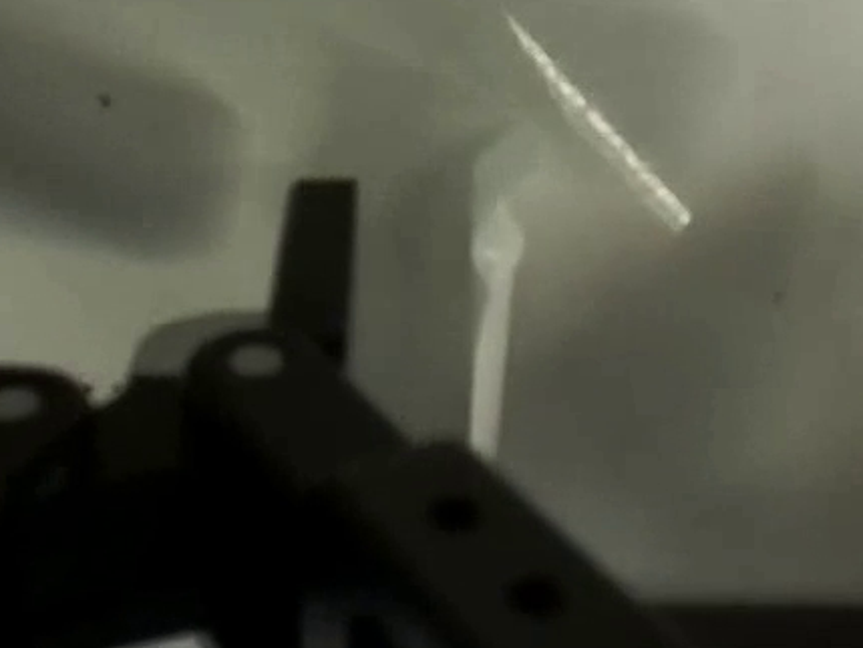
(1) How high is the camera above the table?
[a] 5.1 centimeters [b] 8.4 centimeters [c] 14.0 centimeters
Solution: c
